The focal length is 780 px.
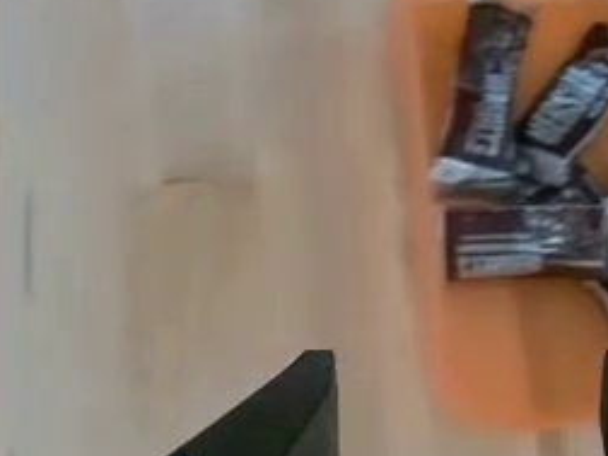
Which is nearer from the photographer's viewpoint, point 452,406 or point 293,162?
point 452,406

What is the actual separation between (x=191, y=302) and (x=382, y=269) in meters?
0.067

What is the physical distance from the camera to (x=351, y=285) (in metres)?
0.278

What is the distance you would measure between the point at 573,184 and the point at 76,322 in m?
0.181

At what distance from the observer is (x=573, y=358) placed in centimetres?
27.1

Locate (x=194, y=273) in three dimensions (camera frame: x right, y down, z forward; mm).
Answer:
(-36, 16, 279)

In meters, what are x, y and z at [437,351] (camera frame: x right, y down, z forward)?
(0.048, 0.043, 0.272)

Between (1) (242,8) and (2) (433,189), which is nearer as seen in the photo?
(2) (433,189)

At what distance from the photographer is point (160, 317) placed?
0.899 ft

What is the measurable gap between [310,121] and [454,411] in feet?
0.390

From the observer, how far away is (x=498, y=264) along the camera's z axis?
0.266m

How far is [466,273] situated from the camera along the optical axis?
0.882 ft

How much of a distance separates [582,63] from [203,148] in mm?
147

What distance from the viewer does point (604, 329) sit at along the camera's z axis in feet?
0.900

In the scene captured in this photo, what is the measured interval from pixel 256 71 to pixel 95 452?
14.7 cm

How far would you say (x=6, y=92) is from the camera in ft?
0.979

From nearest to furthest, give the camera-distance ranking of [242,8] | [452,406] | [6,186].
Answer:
1. [452,406]
2. [6,186]
3. [242,8]

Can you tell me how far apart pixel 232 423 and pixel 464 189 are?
21.6 centimetres

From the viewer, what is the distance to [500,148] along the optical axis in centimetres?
27.7

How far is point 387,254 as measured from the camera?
0.282 metres

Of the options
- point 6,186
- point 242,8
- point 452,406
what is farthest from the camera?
point 242,8

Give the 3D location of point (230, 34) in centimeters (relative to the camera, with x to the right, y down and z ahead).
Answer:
(-2.6, -7.3, 30.9)

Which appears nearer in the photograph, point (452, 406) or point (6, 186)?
point (452, 406)
